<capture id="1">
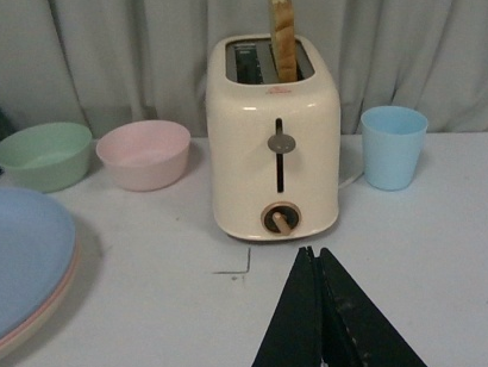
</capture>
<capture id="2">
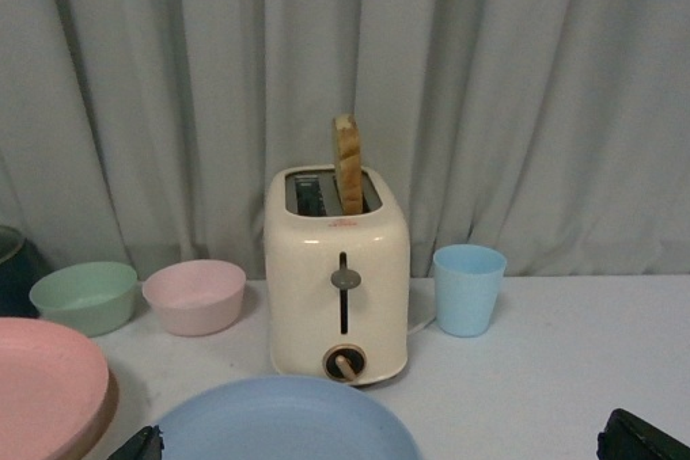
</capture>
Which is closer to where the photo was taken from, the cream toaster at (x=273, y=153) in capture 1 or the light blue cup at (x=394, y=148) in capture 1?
The cream toaster.
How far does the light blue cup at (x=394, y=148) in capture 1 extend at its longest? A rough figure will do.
10 cm.
